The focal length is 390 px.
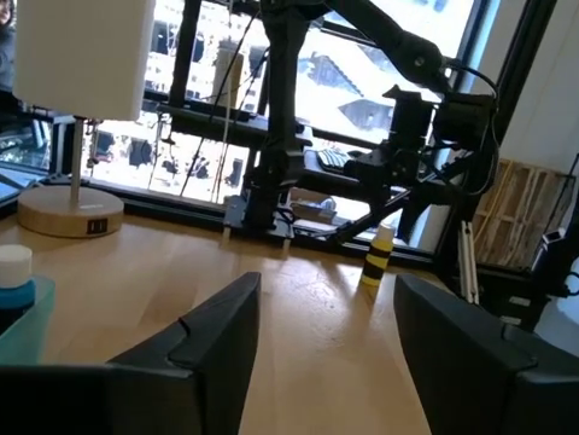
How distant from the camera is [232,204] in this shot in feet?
2.475

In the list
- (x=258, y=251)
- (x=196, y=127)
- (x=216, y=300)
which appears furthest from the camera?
(x=196, y=127)

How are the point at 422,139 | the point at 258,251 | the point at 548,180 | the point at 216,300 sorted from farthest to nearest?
the point at 548,180
the point at 258,251
the point at 422,139
the point at 216,300

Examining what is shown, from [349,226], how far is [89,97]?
46.0cm

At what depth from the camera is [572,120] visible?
302.3cm

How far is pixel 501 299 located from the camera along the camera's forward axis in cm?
76.4

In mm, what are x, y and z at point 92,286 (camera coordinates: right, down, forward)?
(-223, 79, 440)

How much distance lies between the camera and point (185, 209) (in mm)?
714

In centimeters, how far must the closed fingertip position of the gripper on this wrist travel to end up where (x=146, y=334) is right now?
32.8

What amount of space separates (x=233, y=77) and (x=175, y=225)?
0.887 m

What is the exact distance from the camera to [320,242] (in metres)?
0.715

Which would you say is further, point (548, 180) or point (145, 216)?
point (548, 180)

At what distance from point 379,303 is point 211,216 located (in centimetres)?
33.2

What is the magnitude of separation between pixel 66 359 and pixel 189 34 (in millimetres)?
1014

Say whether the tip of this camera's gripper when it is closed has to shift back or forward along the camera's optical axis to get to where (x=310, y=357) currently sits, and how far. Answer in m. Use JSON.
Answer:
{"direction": "forward", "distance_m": 0.302}

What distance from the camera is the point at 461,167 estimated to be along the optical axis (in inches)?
27.05

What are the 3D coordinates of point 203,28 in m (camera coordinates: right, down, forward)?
(-0.251, -0.549, 1.137)

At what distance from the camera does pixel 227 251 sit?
62.1cm

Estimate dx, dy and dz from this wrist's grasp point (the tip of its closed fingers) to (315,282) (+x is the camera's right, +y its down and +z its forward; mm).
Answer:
(29, 77, 479)

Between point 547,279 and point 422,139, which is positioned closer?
point 422,139

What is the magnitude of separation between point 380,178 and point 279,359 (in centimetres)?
31.9

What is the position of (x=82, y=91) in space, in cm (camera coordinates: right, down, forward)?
(-26.0, -15.9, 49.0)

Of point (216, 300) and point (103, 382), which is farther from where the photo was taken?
point (216, 300)

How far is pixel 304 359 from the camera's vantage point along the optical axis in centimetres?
40.4

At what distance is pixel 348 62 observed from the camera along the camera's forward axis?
319.3 cm

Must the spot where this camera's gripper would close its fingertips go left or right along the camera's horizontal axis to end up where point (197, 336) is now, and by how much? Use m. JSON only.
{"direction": "left", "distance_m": 0.026}

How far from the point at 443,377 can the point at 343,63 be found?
339.7cm
